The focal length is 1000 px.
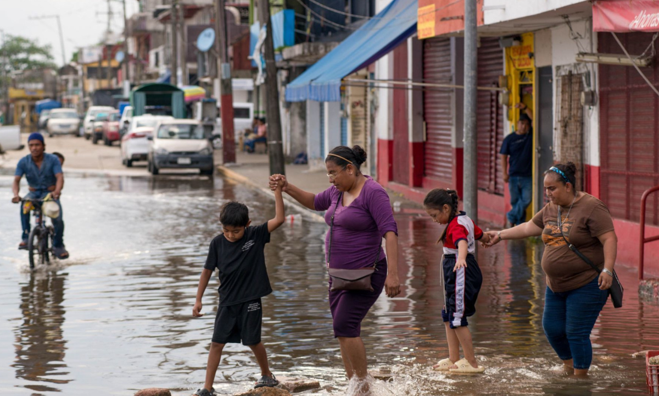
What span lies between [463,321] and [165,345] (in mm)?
2664

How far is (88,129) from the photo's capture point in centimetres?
5538

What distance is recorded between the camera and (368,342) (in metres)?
8.15

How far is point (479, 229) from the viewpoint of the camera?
6918mm

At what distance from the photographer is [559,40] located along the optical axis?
14.2m

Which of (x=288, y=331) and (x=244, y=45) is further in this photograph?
(x=244, y=45)

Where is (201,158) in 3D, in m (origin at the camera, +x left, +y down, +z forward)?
(3.70, -1.15, 28.91)

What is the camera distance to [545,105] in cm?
1510

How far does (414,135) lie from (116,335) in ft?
43.3

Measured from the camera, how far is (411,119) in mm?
21047

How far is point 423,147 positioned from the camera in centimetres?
2116

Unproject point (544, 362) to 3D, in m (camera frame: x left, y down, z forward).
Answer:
(-1.57, 1.20, 7.29)

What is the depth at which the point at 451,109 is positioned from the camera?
62.2ft

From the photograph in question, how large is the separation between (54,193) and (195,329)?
15.0ft

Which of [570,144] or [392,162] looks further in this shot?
[392,162]

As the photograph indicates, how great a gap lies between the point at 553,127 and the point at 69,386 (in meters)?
9.19

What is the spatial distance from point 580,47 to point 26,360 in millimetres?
8550

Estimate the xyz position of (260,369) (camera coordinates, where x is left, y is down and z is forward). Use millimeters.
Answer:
(488, 1210, 7059)

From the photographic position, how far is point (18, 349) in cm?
816

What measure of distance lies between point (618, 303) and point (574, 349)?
17.9 inches

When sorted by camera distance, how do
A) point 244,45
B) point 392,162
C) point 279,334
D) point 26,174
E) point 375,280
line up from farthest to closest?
point 244,45 > point 392,162 > point 26,174 > point 279,334 > point 375,280

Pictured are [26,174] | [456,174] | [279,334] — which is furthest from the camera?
[456,174]
